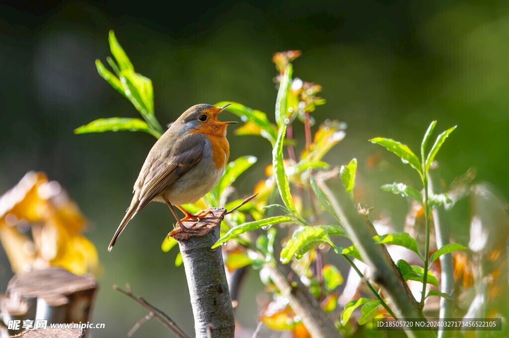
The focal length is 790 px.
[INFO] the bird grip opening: 6 centimeters
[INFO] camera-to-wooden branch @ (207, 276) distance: 51 centimeters
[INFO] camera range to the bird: 67 centimeters
